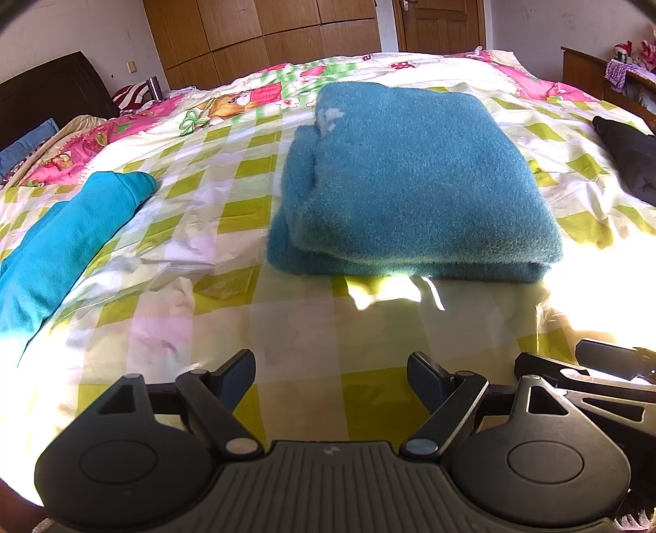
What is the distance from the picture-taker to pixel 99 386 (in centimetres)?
17.2

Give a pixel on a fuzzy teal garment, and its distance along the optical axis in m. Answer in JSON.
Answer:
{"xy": [410, 180], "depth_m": 0.205}

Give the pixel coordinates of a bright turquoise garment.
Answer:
(61, 245)

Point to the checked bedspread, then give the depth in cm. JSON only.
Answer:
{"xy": [295, 332], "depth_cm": 18.9}

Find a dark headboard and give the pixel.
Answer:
(53,90)

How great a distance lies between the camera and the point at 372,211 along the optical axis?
0.172m

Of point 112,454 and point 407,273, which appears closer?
point 112,454

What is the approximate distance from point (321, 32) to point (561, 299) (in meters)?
2.311

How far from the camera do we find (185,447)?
55mm

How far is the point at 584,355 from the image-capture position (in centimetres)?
14.0

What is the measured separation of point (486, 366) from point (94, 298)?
0.352m

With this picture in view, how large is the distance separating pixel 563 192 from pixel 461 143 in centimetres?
14.0

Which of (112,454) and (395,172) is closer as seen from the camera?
(112,454)

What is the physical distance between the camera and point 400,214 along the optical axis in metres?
0.175

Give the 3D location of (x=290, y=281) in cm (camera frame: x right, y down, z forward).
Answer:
(-2.9, -0.3, 21.9)

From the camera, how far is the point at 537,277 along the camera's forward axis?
0.189 metres

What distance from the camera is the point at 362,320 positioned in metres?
0.191

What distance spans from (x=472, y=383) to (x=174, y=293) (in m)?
0.223

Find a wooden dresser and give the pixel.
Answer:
(581, 69)

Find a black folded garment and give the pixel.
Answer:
(632, 160)

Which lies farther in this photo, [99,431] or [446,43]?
[446,43]

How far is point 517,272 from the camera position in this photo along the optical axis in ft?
0.618

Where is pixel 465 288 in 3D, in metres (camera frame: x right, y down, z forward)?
(0.094, 0.002, 0.199)
